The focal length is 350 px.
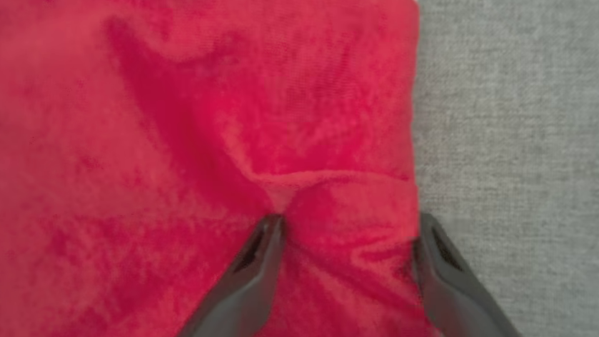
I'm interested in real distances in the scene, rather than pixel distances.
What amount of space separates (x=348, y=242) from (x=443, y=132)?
0.04 metres

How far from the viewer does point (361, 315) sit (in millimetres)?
89

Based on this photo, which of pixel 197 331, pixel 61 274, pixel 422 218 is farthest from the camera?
pixel 61 274

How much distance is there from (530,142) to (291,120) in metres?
0.07

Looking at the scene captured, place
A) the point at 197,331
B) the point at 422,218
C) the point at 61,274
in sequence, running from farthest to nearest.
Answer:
the point at 61,274 → the point at 422,218 → the point at 197,331

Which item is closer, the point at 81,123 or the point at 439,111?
the point at 439,111

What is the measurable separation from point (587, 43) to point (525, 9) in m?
0.02

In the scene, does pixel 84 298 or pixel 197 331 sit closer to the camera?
pixel 197 331

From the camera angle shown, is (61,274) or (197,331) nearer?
(197,331)

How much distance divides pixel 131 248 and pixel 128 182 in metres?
0.02

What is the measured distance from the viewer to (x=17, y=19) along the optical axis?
133mm

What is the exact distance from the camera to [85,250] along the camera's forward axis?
0.11 meters

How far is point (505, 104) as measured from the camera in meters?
0.09

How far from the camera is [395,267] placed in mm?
91

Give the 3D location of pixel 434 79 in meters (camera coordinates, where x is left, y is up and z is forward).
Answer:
(-0.038, 0.025, 0.097)

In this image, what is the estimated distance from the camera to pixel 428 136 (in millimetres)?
94

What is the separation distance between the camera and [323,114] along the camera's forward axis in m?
0.10

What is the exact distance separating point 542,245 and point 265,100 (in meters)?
0.09

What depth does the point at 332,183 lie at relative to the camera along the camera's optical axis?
0.10 metres

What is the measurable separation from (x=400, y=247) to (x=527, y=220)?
3.3 centimetres

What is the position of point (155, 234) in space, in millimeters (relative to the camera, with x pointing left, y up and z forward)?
(44, -21, 111)

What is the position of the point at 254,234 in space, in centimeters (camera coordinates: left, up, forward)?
(1.2, -1.8, 9.8)

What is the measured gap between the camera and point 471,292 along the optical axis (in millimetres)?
72
